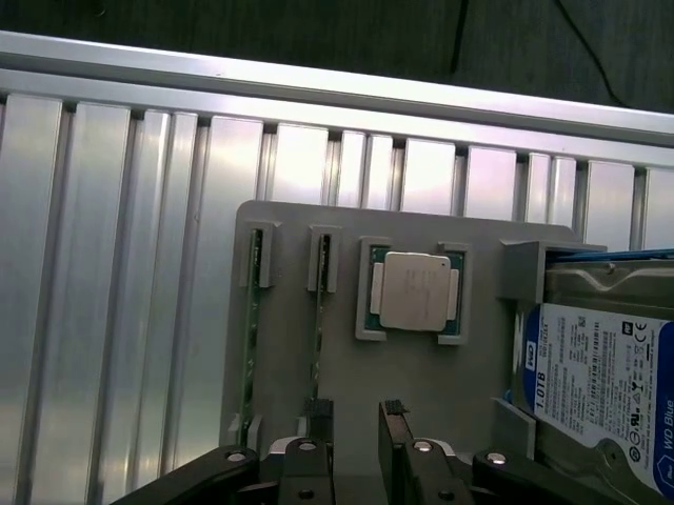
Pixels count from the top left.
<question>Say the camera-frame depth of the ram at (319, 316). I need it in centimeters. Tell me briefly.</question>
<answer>The ram at (319, 316) is at a depth of 22.3 cm.</answer>
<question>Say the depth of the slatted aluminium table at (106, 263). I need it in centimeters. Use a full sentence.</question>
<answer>The slatted aluminium table at (106, 263) is at a depth of 24.1 cm.</answer>
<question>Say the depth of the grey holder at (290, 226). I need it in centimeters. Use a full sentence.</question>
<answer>The grey holder at (290, 226) is at a depth of 24.4 cm.</answer>
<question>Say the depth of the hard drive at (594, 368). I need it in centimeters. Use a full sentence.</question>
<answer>The hard drive at (594, 368) is at a depth of 17.5 cm.</answer>
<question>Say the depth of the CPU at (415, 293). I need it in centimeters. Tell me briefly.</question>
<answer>The CPU at (415, 293) is at a depth of 23.3 cm.</answer>
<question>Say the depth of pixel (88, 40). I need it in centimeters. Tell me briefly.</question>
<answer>Pixel (88, 40) is at a depth of 107.1 cm.</answer>
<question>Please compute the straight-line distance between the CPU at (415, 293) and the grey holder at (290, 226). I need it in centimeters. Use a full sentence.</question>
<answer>As the crow flies, the CPU at (415, 293) to the grey holder at (290, 226) is 8.2 cm.</answer>
